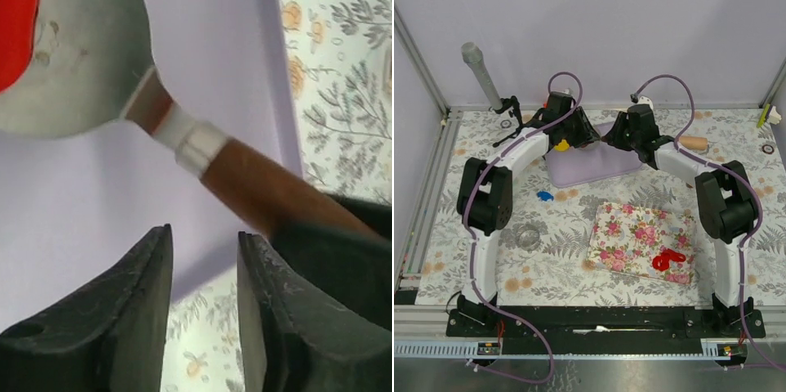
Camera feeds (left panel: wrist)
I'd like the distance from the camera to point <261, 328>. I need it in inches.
3.3 inches

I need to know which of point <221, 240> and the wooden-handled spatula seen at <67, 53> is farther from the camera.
Point <221, 240>

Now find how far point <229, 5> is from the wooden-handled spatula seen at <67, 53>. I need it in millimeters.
123 millimeters

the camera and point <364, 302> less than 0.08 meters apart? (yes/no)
No

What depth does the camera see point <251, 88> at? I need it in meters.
0.286 meters

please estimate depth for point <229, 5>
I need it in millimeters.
265 millimeters

